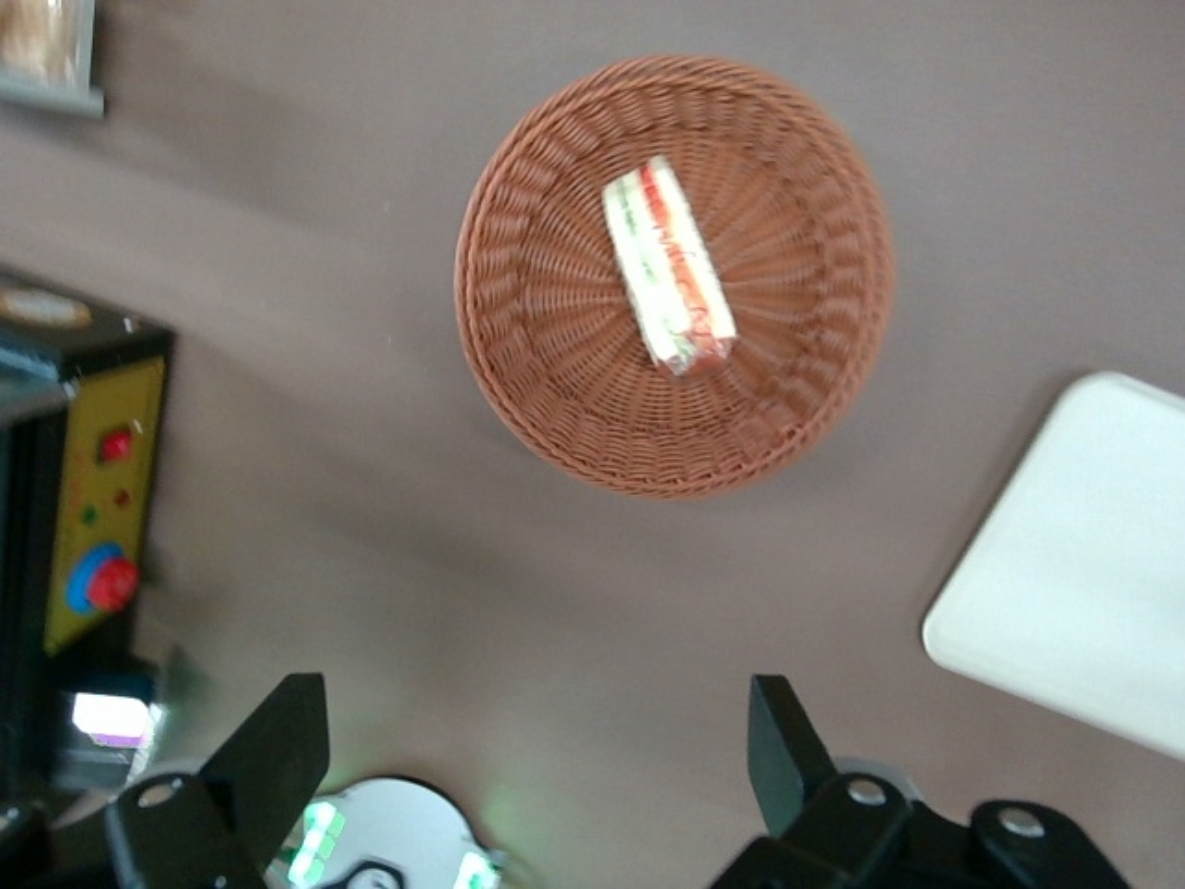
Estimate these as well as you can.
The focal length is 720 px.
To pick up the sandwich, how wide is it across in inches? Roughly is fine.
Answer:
About 2 inches across.
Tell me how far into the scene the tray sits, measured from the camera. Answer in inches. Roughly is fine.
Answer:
That's 23 inches.
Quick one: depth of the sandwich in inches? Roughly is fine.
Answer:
About 17 inches.
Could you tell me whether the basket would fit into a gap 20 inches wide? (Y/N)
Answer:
Y
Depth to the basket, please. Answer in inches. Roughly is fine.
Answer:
Depth: 22 inches.
